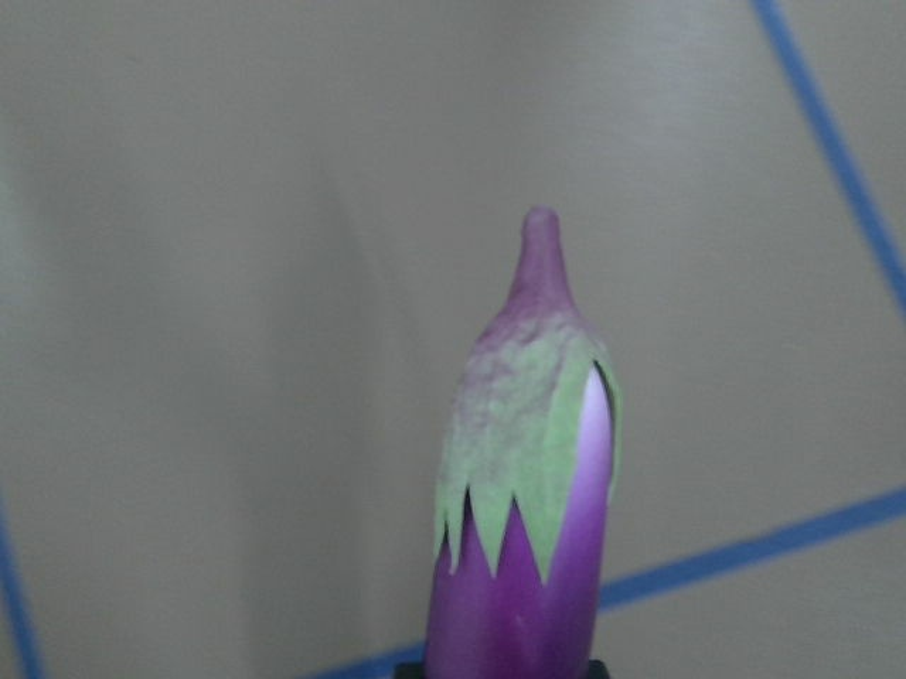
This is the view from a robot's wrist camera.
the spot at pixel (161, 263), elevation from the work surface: 0 millimeters
